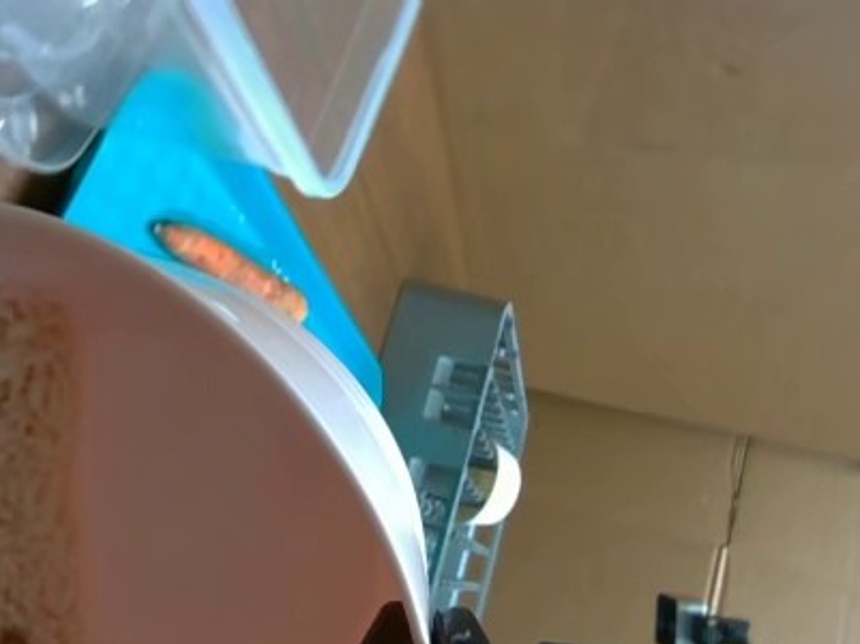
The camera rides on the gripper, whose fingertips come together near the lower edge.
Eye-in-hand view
Determine whether the orange carrot stick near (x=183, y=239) is within 500 millimetres of the end-effector fingertips.
Yes.
